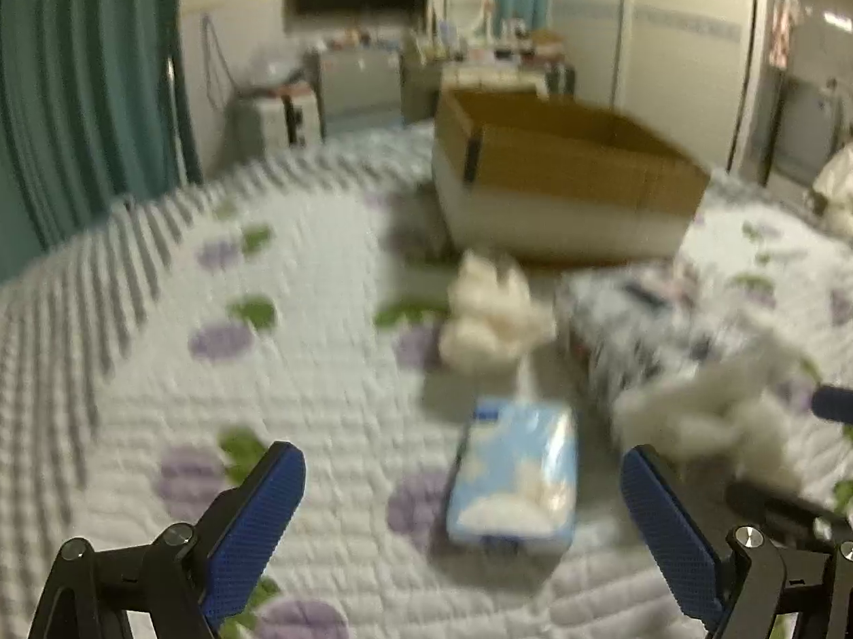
A curtain is raised over the photo from its bottom edge. Which of the patterned black-and-white pack at pixel x=635, y=319 or the light blue tissue pack at pixel x=512, y=479 gets covered first?
Answer:
the light blue tissue pack
Suppose a robot must pull the patterned black-and-white pack at pixel x=635, y=319, not push it, so it ends up further off-centre in the image. Which side of the patterned black-and-white pack at pixel x=635, y=319 should the gripper hold, left or right?
Answer:
right
Turning the picture 90 degrees clockwise into portrait, which half would hold the patterned black-and-white pack at pixel x=635, y=319, the bottom or top?
Answer:
bottom
